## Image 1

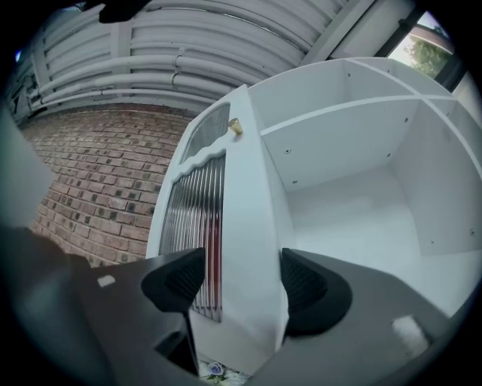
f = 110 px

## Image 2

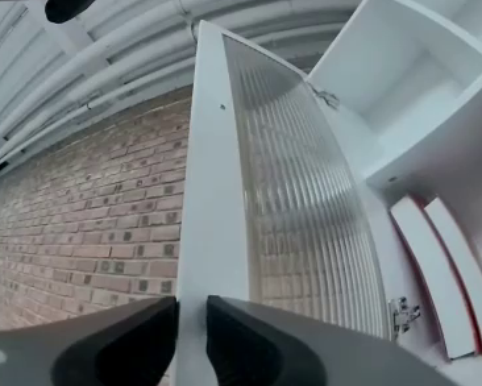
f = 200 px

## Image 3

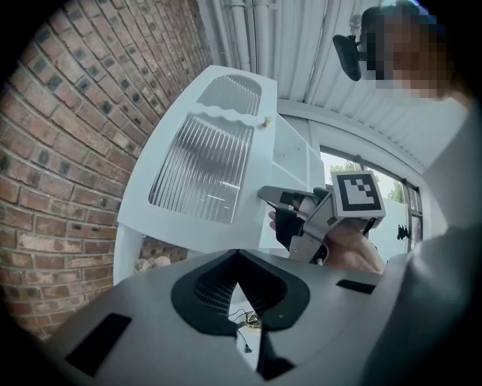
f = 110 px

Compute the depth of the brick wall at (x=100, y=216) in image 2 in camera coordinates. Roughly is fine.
73 centimeters
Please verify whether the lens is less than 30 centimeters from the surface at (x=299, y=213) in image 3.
yes
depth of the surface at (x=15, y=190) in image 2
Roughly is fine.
110 centimeters
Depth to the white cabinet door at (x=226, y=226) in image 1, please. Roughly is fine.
12 centimeters
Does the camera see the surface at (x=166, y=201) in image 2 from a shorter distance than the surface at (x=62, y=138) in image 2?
yes
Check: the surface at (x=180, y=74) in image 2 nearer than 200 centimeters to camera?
yes
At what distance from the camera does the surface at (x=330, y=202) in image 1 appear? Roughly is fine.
28 centimeters
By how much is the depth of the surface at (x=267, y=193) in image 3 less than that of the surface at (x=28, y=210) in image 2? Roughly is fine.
71 centimeters
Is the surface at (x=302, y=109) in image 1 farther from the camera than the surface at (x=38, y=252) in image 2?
no
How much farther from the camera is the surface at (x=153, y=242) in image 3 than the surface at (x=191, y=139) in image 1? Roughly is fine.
17 centimeters
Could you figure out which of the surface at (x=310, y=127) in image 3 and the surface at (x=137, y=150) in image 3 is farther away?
the surface at (x=310, y=127) in image 3
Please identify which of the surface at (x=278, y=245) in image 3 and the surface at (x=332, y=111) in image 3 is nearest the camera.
the surface at (x=278, y=245) in image 3
